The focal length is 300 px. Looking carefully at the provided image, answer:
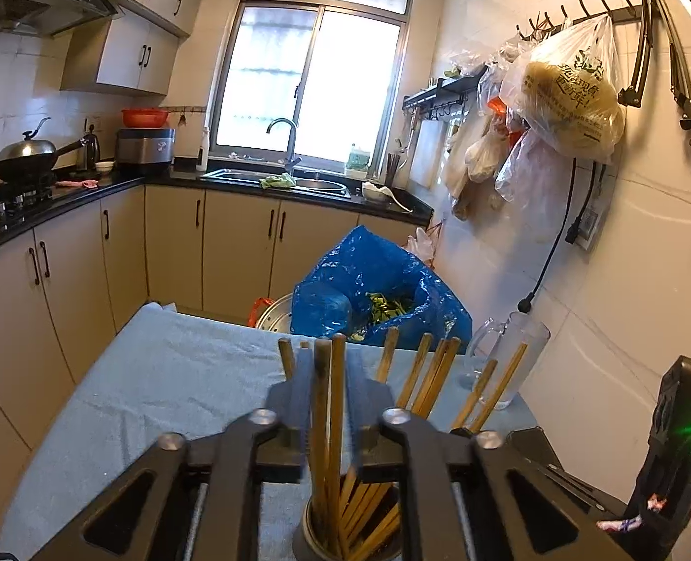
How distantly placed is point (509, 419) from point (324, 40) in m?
2.13

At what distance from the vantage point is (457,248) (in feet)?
3.58

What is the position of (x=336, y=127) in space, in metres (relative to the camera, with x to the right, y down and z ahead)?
(-0.046, -0.977, 1.769)

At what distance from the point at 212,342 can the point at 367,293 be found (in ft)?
1.49

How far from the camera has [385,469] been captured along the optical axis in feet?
0.21

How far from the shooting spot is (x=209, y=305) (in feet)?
5.01

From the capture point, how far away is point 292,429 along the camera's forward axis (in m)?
0.07

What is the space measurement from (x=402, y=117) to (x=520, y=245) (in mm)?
1304

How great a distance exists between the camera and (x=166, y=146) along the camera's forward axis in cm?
121.9

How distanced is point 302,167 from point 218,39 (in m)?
1.08

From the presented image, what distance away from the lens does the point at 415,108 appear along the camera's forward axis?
57.51 inches

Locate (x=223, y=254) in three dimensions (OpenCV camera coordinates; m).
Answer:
(-0.598, -0.129, 1.405)

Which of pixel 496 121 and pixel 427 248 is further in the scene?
pixel 427 248

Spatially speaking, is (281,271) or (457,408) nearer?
(457,408)

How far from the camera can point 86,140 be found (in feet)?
3.39

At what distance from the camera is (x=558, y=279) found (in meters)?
0.56

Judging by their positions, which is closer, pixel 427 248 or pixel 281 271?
pixel 427 248

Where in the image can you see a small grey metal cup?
(347, 549)
